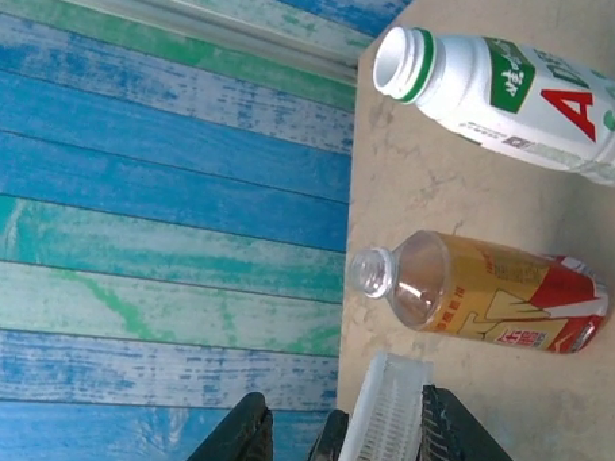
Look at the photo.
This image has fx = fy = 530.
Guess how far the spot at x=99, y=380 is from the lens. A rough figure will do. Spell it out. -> Twenty-six inches
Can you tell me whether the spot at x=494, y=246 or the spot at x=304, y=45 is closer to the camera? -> The spot at x=494, y=246
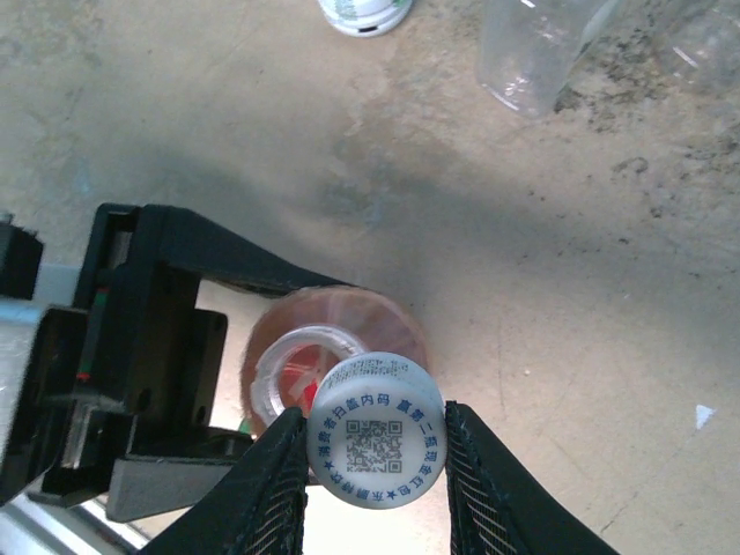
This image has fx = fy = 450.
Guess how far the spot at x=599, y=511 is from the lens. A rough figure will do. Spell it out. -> Ten inches
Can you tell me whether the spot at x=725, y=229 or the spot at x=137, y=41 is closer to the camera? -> The spot at x=725, y=229
